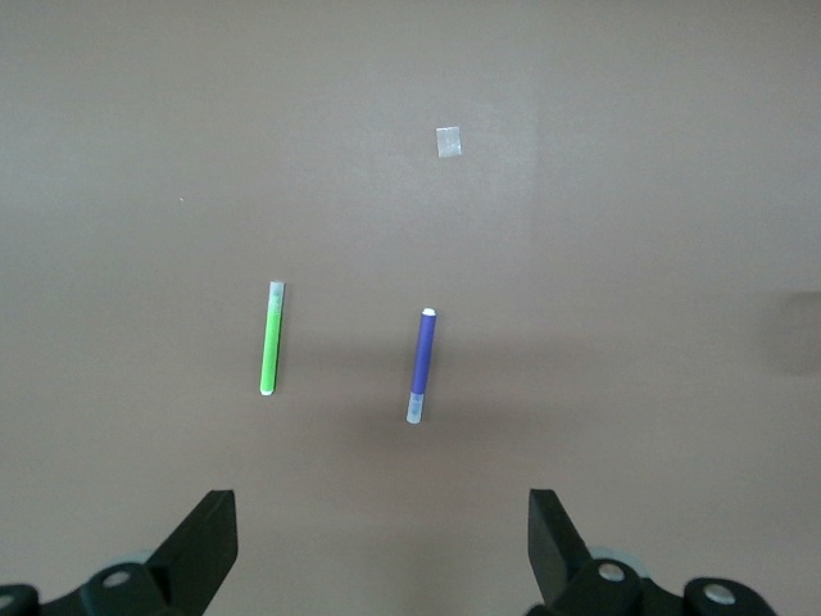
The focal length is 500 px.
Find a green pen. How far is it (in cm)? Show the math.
Pixel: (272, 338)
Edges: (266, 396), (278, 281)
Apparent size = √((278 − 266)² + (396 − 281)²) = 116 px
Actual size ≈ 13.5 cm
Depth = focal length × actual size ÷ apparent size = 500 × 13.5 ÷ 116 = 58.2 cm
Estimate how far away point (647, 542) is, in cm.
58.7
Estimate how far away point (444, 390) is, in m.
0.571
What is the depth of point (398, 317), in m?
0.560
